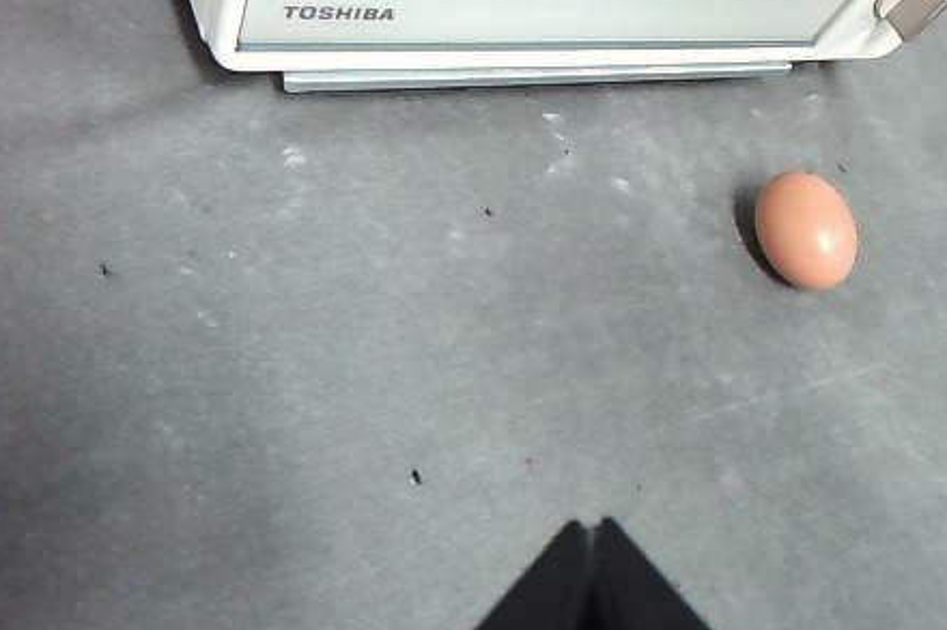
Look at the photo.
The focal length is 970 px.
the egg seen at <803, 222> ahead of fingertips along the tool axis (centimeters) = 33
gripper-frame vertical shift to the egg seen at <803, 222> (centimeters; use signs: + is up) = -5
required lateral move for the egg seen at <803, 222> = right
